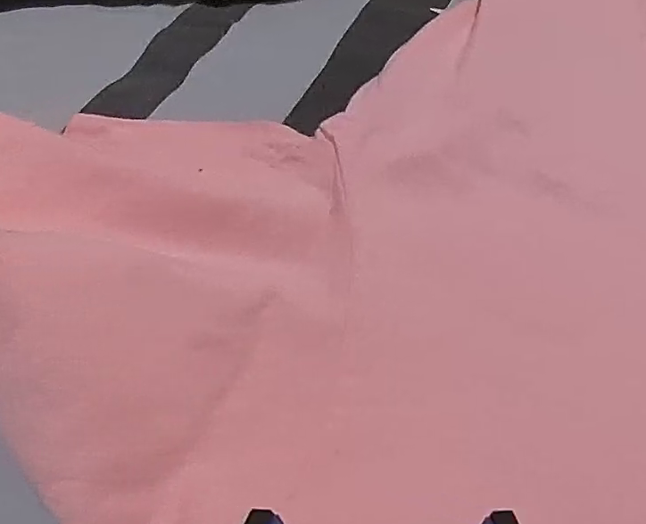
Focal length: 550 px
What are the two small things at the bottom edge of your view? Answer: They look like the dark tips of my gripper.
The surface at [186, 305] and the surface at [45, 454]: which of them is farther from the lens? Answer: the surface at [186, 305]
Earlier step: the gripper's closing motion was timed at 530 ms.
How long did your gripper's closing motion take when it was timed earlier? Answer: It took 530 ms.
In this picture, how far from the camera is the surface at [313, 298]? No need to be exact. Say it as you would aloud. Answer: one hundred eighty-eight millimetres
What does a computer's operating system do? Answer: It manages the computer's hardware and lets other programs run on it.
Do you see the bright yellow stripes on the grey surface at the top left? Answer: The stripes on that grey surface are dark grey or black, not yellow.
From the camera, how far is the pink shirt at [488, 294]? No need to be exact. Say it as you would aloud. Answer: one hundred ninety-four millimetres
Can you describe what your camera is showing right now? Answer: A pink garment, apparently a shirt, lies spread over a grey surface with dark stripes, and two dark gripper tips poke in at the bottom edge.
